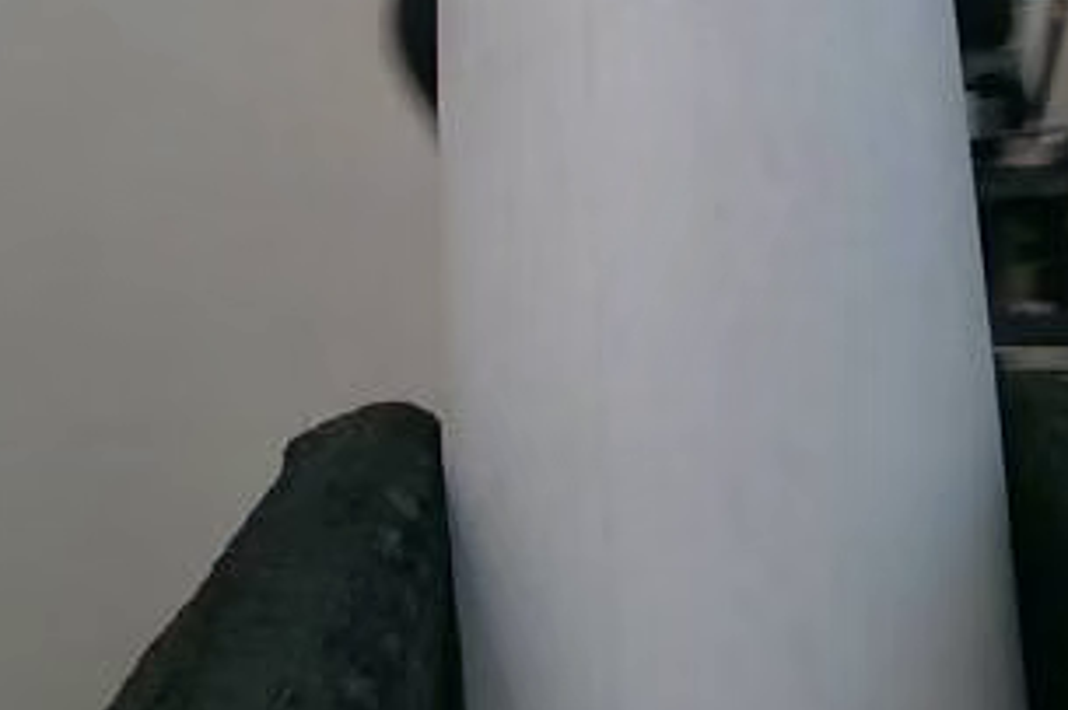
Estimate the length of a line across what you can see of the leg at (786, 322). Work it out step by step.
Real size ~ 3.3 cm
Endpoints: (452, 345), (983, 310)
Apparent size = sqrt((983 - 452)**2 + (345 - 310)**2) = 532 px
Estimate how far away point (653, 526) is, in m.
0.079
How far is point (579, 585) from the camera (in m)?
0.080
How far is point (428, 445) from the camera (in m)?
0.088
